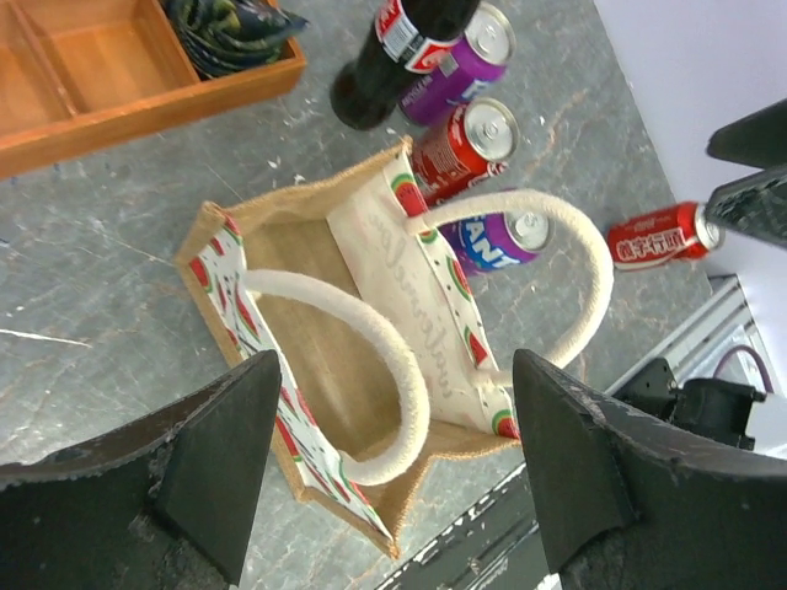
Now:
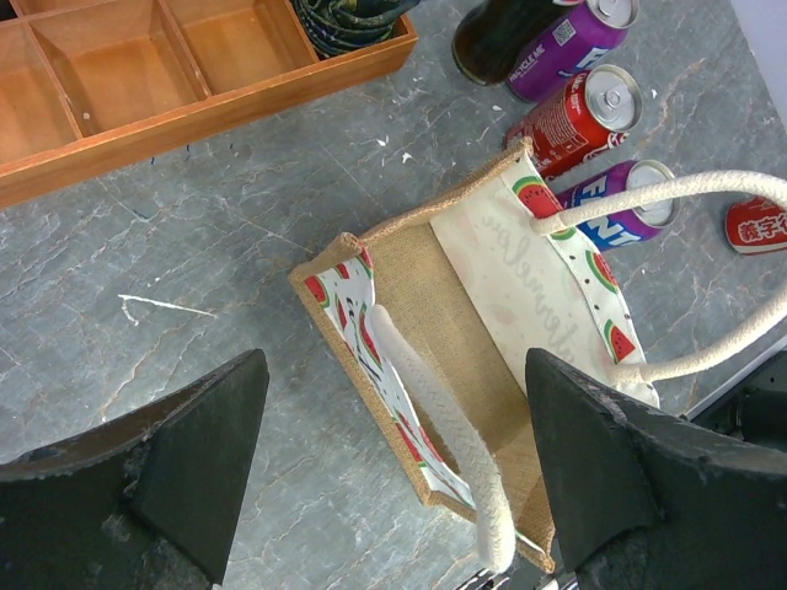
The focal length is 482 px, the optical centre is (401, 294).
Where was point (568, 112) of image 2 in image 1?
[450, 142]
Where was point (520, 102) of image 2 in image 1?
[414, 126]
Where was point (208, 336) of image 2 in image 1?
[81, 367]
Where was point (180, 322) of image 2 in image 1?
[47, 354]
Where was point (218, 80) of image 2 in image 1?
[91, 96]
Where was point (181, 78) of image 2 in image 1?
[47, 92]
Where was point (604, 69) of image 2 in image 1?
[483, 102]
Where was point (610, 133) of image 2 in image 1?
[489, 163]
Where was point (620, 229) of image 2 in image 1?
[500, 253]
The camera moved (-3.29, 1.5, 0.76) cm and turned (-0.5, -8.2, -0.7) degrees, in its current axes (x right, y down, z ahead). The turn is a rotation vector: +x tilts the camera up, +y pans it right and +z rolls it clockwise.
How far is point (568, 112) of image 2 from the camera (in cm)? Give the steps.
Same point in image 1: (450, 142)
Lens distortion: small
With the camera's turn undone = (450, 142) rotated by (0.5, 8.2, 0.7) degrees = (523, 134)
Disparity in x = 523 − 568 = -45 px
Pixels from centre = 523 − 401 = 122 px
Depth = (focal length × move right − pixels from centre × move ahead) / disparity = (482 × (-3.29) − 122 × 0.76) / (-45) = (-1585.78 − 92.72) / (-45) = -1678.5 / (-45) = 37.3 cm
